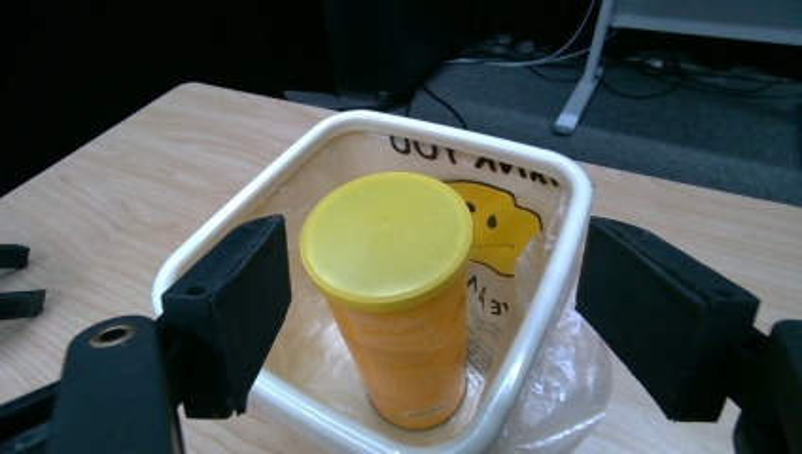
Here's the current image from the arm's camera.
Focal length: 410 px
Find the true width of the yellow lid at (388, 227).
6.8 centimetres.

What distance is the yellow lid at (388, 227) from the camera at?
16.8 centimetres.

